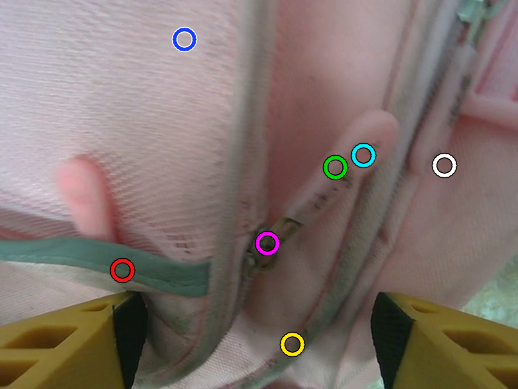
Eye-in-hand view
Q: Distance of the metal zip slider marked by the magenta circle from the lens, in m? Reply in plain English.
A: Close to 0.086m.
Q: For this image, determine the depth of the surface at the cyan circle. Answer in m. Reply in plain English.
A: Estimated at 0.074m.
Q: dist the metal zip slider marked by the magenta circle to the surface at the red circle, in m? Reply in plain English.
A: Estimated: 0.039m.
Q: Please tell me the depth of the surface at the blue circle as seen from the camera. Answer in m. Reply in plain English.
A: Estimated at 0.070m.
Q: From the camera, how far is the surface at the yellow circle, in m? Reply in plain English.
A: I'd say 0.101m.
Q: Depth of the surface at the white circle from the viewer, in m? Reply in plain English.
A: 0.083m or so.
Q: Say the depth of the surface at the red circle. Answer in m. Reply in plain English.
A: About 0.083m from the camera.
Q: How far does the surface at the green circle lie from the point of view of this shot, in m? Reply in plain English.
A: About 0.076m from the camera.
